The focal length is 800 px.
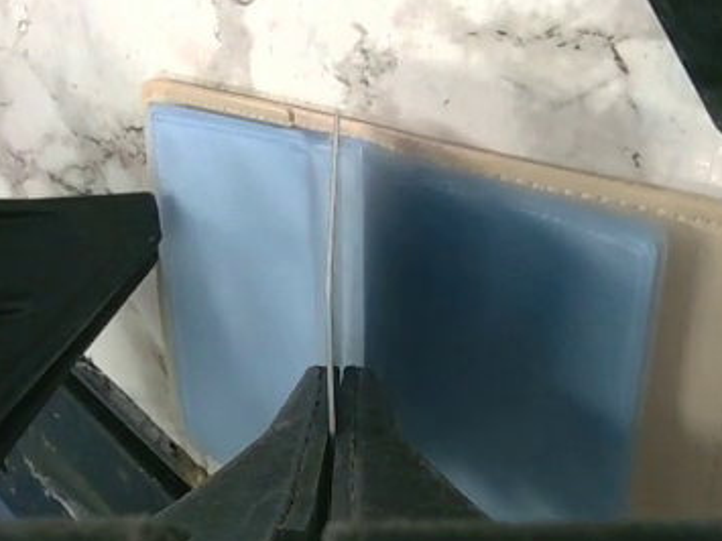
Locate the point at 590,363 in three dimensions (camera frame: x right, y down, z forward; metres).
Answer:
(0.038, 0.015, 0.130)

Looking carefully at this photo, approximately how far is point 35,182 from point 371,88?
0.178 metres

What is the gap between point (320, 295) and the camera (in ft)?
0.573

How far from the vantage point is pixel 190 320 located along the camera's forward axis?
8.64 inches

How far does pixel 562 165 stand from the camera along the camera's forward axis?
0.130m

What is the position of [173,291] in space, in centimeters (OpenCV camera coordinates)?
(-5.2, 0.6, 22.3)

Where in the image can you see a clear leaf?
[332, 236]

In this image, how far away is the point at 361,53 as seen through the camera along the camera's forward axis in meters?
0.155

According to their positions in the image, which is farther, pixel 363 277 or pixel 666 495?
pixel 363 277

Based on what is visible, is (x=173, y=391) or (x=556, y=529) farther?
(x=173, y=391)

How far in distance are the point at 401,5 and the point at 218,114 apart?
0.208 ft

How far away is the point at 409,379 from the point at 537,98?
64 mm

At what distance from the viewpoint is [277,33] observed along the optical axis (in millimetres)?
171

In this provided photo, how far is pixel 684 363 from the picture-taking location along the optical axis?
0.401 feet

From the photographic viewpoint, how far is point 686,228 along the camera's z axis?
0.117m

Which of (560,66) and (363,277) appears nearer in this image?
(560,66)

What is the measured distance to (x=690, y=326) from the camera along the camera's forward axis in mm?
120

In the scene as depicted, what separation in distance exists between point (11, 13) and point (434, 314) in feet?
0.626
